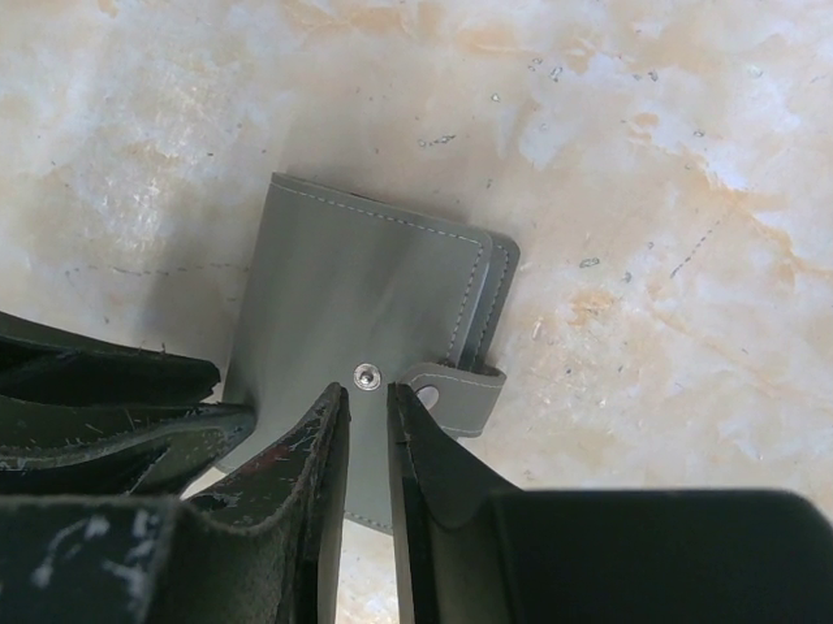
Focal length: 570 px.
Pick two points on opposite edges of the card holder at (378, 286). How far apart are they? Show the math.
Real span ≈ 8.6 cm
Edges: (239, 326), (496, 397)
Span in the image = √((496 - 239)² + (397 - 326)²) = 267 px
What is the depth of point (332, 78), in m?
0.18
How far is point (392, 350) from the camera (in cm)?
17.0
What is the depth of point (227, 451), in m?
0.18
